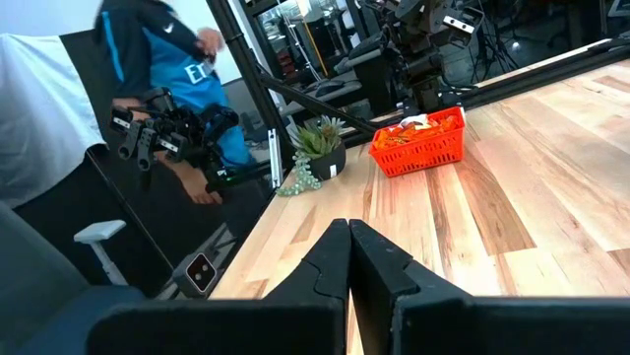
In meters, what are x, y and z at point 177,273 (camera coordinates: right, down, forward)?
(-0.195, 0.129, 0.429)

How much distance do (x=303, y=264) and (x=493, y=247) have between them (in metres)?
0.309

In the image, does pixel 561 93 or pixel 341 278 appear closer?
pixel 341 278

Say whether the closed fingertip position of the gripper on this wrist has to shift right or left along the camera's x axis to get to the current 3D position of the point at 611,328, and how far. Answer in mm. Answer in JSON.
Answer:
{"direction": "right", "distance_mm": 22}

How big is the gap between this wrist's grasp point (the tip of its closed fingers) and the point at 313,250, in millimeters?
31

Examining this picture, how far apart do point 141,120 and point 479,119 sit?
0.711 meters

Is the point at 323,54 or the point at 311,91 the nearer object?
the point at 311,91

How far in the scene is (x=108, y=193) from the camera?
200.7 cm

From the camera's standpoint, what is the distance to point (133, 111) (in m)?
0.713

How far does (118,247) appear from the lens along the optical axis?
202.4 cm

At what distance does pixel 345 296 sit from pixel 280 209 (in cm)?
56.9

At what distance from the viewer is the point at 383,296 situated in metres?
0.066

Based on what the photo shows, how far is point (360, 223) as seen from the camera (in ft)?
0.335

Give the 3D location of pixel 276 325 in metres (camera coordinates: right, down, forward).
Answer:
(-0.005, 0.016, 0.035)

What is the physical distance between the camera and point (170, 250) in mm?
2350

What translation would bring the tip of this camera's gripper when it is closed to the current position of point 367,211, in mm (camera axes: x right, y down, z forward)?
(59, 32, 373)

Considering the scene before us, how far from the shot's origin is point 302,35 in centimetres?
341.6

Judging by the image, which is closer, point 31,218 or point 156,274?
point 31,218

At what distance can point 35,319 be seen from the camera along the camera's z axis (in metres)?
0.903

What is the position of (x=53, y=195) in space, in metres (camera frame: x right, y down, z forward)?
(-1.472, 0.099, 1.734)

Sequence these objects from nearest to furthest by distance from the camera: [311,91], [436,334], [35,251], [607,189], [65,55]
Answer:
[436,334]
[607,189]
[35,251]
[311,91]
[65,55]

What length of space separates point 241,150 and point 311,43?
108.05 inches

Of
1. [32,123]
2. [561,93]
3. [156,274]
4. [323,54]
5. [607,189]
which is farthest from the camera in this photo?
[323,54]

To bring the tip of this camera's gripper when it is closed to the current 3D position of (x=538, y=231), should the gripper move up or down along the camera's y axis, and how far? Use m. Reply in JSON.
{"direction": "down", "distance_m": 0.035}

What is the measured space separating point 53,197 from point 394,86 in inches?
74.02

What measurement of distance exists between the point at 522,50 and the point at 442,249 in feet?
11.882

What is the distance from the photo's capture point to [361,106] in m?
1.236
